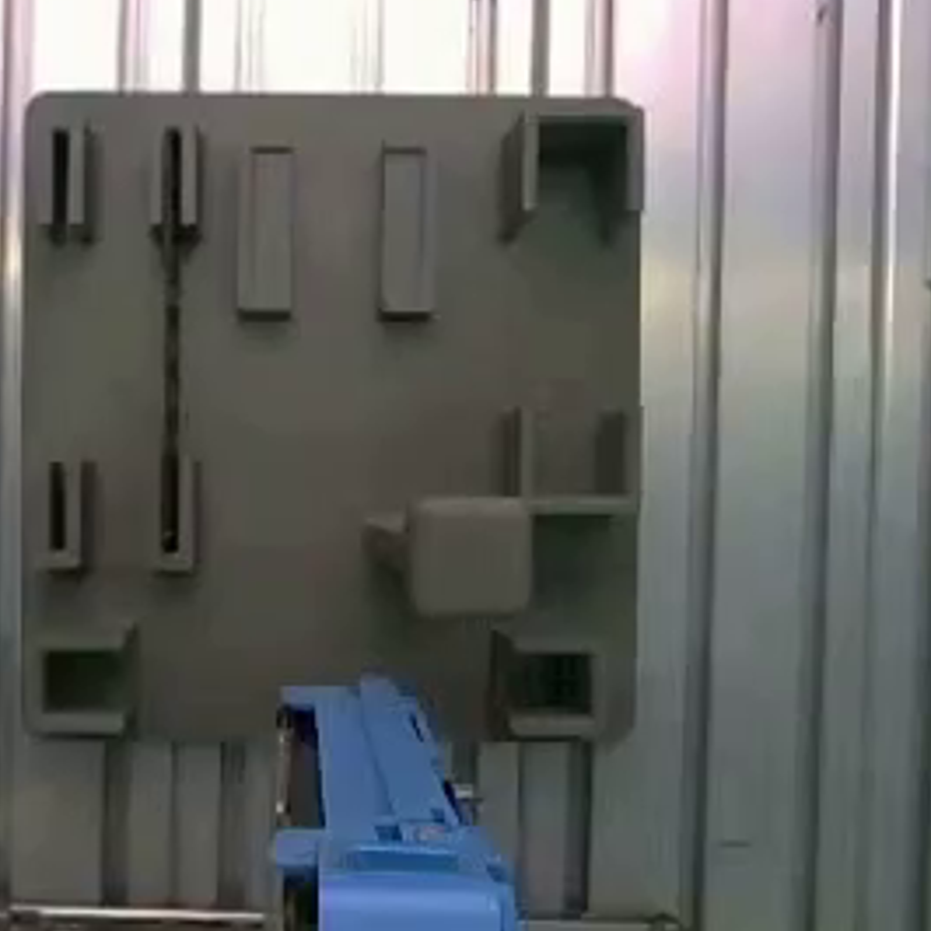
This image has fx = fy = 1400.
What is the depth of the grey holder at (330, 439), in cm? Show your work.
Physical size: about 20.8 cm
Opposite edges: (21, 416), (637, 422)
Size in pixels = sqrt((637 - 21)^2 + (422 - 416)^2) = 616 px
Distance from the camera = focal length * physical size / size in pixels = 1400 * 20.8 / 616 = 47.3 cm
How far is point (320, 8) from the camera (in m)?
0.476
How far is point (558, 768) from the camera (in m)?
0.479
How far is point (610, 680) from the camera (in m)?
0.468
